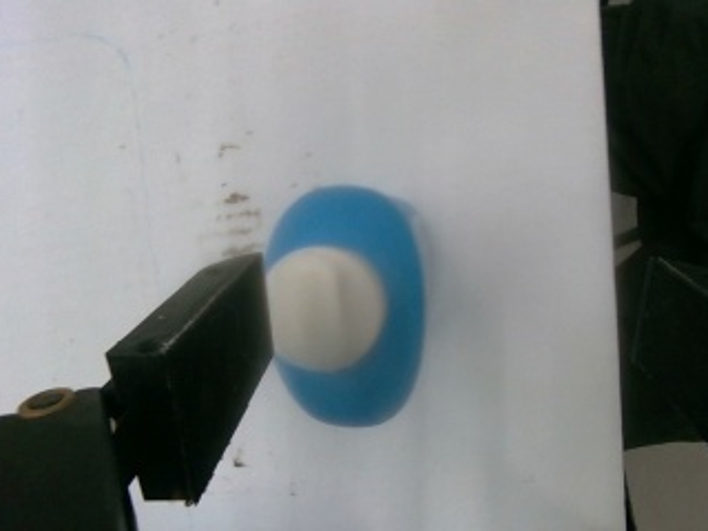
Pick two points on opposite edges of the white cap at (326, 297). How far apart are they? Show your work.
Real size ≈ 3.3 cm
Edges: (322, 247), (333, 371)
Apparent size = sqrt((333 - 322)^2 + (371 - 247)^2) = 124 px
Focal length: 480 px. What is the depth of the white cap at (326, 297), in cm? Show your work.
Depth = focal length * real size / apparent size = 480 * 3.3 / 124 = 12.8 cm
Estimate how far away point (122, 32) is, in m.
0.312
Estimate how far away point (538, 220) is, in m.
0.304
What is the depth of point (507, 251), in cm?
30.7
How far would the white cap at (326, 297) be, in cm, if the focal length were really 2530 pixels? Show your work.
Depth = focal length * real size / apparent size = 2530 * 3.3 / 124 = 67.3 cm
